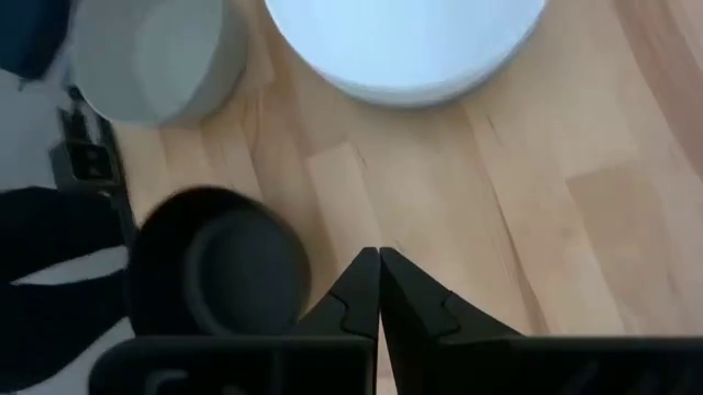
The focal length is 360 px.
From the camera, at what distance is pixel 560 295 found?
24.6cm

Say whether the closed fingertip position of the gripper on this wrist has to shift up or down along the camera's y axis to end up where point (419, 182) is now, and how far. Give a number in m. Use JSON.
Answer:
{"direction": "up", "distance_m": 0.032}

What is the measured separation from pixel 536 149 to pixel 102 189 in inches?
15.44

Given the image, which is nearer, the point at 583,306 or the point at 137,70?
the point at 583,306

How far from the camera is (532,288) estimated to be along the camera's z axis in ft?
0.825

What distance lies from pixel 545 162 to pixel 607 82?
0.221ft

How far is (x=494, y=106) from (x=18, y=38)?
4.526 feet

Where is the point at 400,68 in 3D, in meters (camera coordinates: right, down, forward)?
(0.030, -0.076, 0.206)

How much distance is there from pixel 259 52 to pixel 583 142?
0.275 m

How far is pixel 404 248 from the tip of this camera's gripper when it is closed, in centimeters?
17.5

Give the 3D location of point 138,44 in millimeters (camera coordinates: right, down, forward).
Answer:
(-210, -155, 353)

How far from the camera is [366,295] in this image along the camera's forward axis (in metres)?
0.073

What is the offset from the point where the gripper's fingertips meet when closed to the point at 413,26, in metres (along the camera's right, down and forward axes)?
(0.027, -0.119, 0.098)

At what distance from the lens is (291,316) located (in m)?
0.304

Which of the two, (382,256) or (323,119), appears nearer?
(382,256)

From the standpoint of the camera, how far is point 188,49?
346 mm

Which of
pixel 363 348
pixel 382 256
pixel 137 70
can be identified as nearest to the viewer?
pixel 363 348

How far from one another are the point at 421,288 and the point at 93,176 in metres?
0.374

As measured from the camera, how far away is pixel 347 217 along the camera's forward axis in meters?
0.295

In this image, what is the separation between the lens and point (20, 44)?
103.1 centimetres

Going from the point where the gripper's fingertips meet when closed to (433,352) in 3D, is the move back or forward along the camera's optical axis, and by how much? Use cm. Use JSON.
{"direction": "back", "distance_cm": 4.8}

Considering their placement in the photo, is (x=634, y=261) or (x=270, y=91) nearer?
(x=634, y=261)

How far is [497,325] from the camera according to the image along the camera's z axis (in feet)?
0.207

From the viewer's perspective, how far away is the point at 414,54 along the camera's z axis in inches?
8.17

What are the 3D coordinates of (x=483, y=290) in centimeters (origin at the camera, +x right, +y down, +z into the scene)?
(9.9, 6.7, 26.1)

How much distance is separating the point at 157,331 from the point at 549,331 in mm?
304

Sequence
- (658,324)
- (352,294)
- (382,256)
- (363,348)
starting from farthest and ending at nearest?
(658,324) > (382,256) > (352,294) > (363,348)
